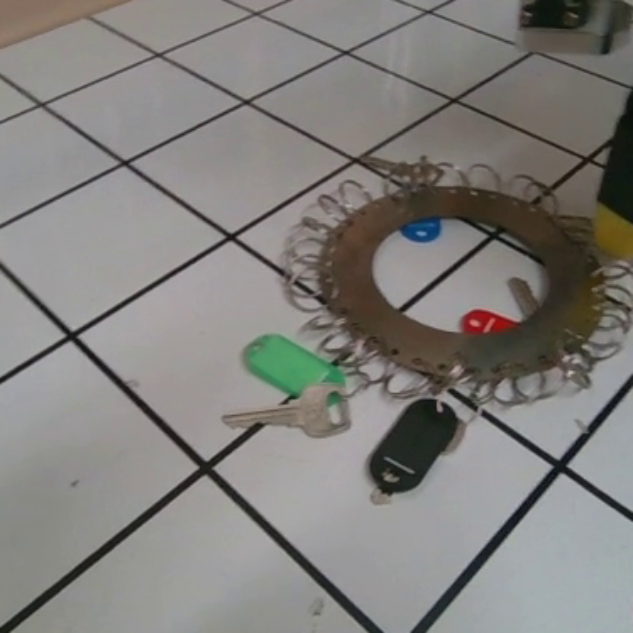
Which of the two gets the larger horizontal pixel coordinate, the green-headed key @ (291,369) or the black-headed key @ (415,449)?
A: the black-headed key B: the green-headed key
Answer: A: the black-headed key
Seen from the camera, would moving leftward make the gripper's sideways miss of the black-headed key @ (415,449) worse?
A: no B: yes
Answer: B: yes
